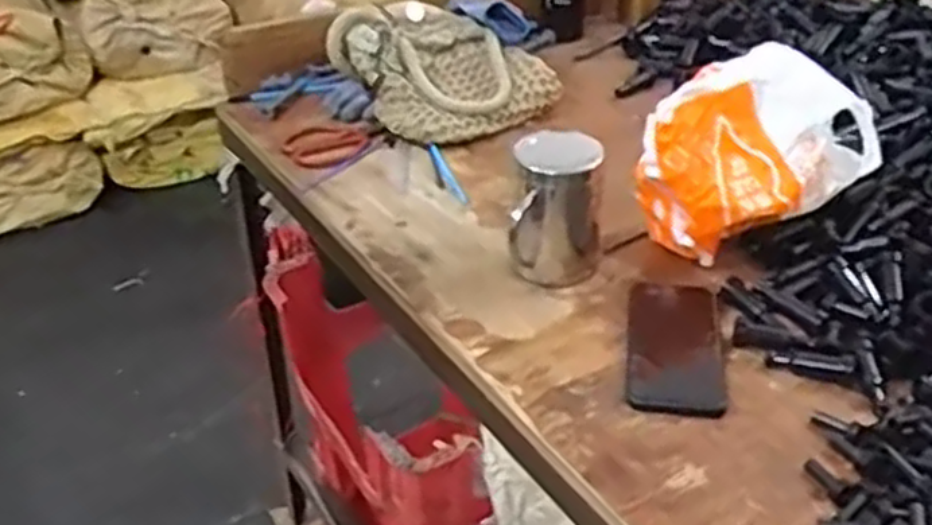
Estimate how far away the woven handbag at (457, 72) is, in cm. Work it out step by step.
Edge pixels: (336, 16), (529, 120)
True size ≈ 26.3 cm
Apparent size = √((529 − 336)² + (120 − 16)²) = 219 px
Focal length ≈ 940 px
Depth = focal length × true size ÷ apparent size = 940 × 26.3 ÷ 219 = 112.9 cm
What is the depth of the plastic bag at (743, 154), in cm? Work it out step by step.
Edge pixels: (644, 221), (868, 102)
True size ≈ 22.8 cm
Apparent size = √((868 − 644)² + (221 − 102)²) = 254 px
Depth = focal length × true size ÷ apparent size = 940 × 22.8 ÷ 254 = 84.4 cm
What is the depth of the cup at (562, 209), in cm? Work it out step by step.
Edge pixels: (560, 130), (551, 287)
True size ≈ 13.8 cm
Apparent size = √((560 − 551)² + (287 − 130)²) = 157 px
Depth = focal length × true size ÷ apparent size = 940 × 13.8 ÷ 157 = 82.6 cm
